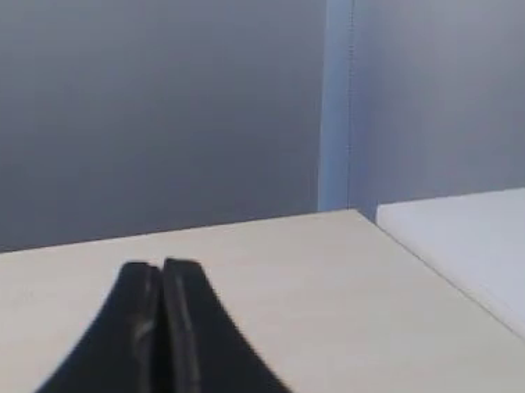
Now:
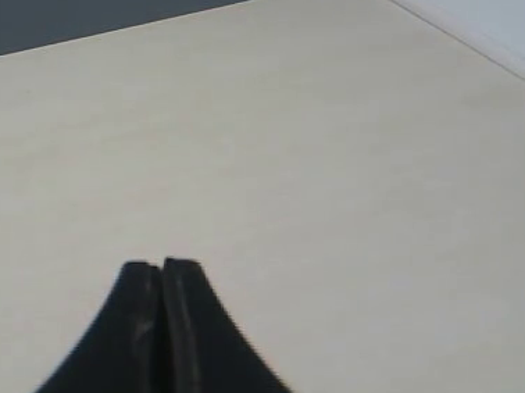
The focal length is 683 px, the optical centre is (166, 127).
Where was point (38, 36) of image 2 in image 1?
[45, 228]
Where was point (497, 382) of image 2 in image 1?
out of view
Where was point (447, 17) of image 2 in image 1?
[447, 262]
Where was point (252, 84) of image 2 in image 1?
[254, 310]
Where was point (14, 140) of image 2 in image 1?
[12, 347]
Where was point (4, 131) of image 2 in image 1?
[3, 335]
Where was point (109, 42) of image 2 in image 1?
[116, 248]
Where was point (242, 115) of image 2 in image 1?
hidden
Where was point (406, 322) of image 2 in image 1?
out of view
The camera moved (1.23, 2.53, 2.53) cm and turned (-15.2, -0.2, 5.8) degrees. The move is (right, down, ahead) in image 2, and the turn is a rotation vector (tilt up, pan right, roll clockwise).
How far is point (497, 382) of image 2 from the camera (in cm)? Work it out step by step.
Same point in image 1: out of view, so can't triangulate
Estimated depth ≈ 30.8 cm
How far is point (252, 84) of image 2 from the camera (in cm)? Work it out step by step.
Same point in image 1: (254, 310)
Lens distortion: small
With the camera's turn undone = (254, 310) rotated by (15.2, 0.2, -5.8) degrees = (262, 115)
Parallax in y = 115 − 84 = 31 px
Pixels from centre = 115 − 127 = -12 px
Depth = (focal length × move down − pixels from centre × move ahead) / parallax = (683 × 2.53 − (-12) × 2.53) / 31 = (1727.99 − (-30.36)) / 31 = 1758.35 / 31 = 56.7 cm
